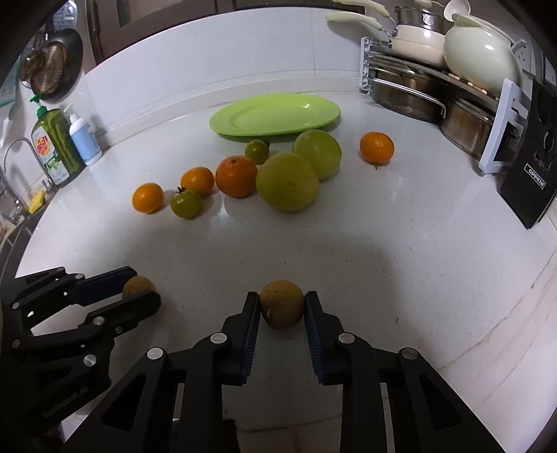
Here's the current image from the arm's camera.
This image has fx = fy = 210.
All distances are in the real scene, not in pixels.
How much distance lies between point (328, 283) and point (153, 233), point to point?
6.7 inches
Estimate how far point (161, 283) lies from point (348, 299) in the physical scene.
5.6 inches
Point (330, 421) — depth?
3.4 inches
